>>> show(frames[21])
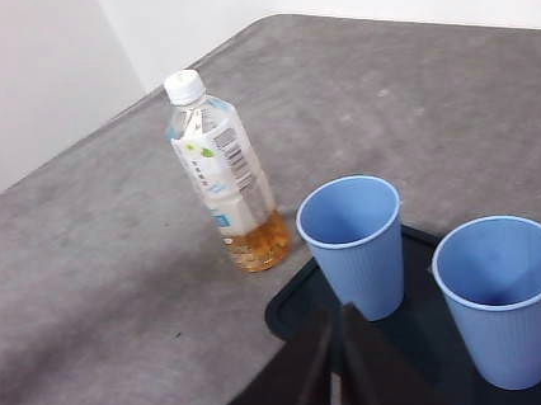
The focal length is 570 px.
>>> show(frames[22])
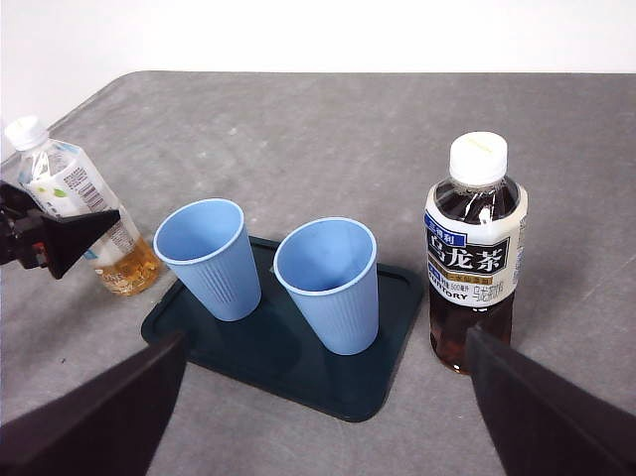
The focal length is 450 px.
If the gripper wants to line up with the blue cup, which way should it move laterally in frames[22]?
left
